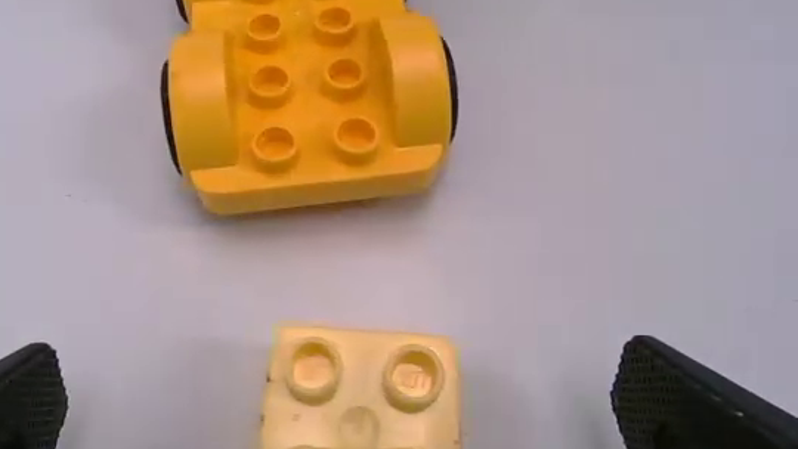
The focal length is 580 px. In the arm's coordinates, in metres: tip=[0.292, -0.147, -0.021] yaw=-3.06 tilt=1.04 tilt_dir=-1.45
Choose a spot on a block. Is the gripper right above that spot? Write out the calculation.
Block: at (359, 432)
Going straight down, the gripper lands at: (340, 372)
Gap right in the picture ~ 0.002 m
Gap up in the picture ~ -0.009 m
Picture right, in the arm's axes = (cos(yaw), sin(yaw)) = (cos(-3.06), sin(-3.06)) = (-0.997, -0.082)
Picture up, in the arm's axes = (-sin(yaw), cos(yaw)) = (0.082, -0.997)
Move = gap right * picture right + gap up * picture up = 0.002 * (-0.997, -0.082) + (-0.009) * (0.082, -0.997) = (-0.003, 0.009) m
Target = tip + move = (0.292, -0.147) + (-0.003, 0.009) = (0.289, -0.138) m
Length of the move = sqrt((-0.003)**2 + 0.009**2) = 0.009 m
Lined up (within 0.02 m)? 0.009 < 0.02, so yes
